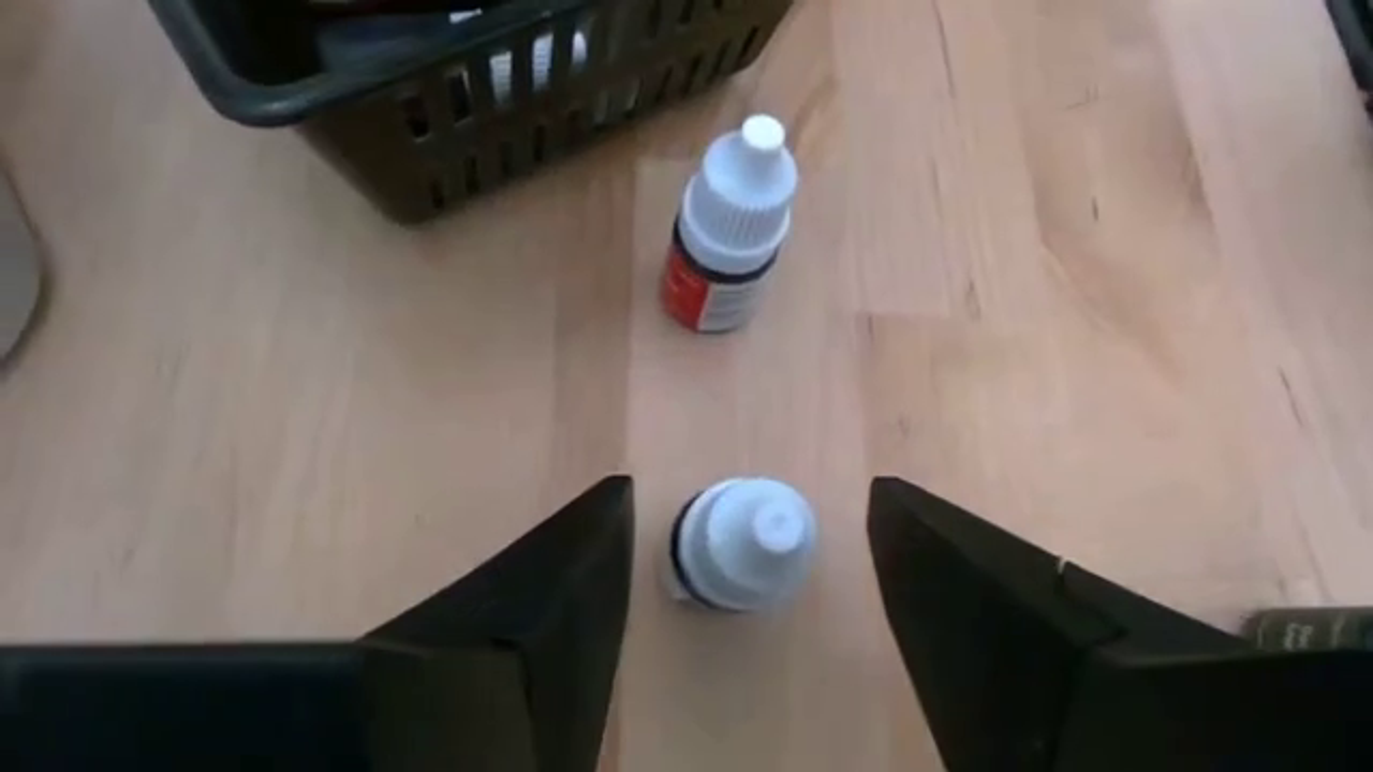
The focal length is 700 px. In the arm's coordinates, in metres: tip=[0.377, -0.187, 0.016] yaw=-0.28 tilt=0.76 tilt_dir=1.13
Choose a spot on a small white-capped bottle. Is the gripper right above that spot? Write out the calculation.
Small white-capped bottle: at (732, 228)
Spot straight below the gripper: (756, 513)
Offset right in the image ≈ -0.008 m
Offset up in the image ≈ 0.037 m
Image right, in the arm's axes = (cos(yaw), sin(yaw)) = (cos(-0.28), sin(-0.28)) = (0.961, -0.276)
Image up, in the arm's axes = (-sin(yaw), cos(yaw)) = (0.276, 0.961)
Move = offset right × image right + offset up × image up = -0.008 × (0.961, -0.276) + 0.037 × (0.276, 0.961) = (0.003, 0.038) m
Goal = tip + move = (0.377, -0.187) + (0.003, 0.038) = (0.380, -0.149) m
Length of the move = √(0.003² + 0.038²) = 0.038 m
Lined up (within 0.02 m)? 0.038 ≥ 0.02, so no
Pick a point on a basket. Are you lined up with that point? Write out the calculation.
Basket: at (432, 119)
Spot straight below the gripper: (756, 513)
Offset right in the image ≈ -0.052 m
Offset up in the image ≈ 0.052 m
Image right, in the arm's axes = (cos(yaw), sin(yaw)) = (cos(-0.28), sin(-0.28)) = (0.961, -0.276)
Image up, in the arm's axes = (-sin(yaw), cos(yaw)) = (0.276, 0.961)
Move = offset right × image right + offset up × image up = -0.052 × (0.961, -0.276) + 0.052 × (0.276, 0.961) = (-0.036, 0.064) m
Goal = tip + move = (0.377, -0.187) + (-0.036, 0.064) = (0.341, -0.123) m
Length of the move = √((-0.036)² + 0.064²) = 0.073 m
Lined up (within 0.02 m)? 0.073 ≥ 0.02, so no
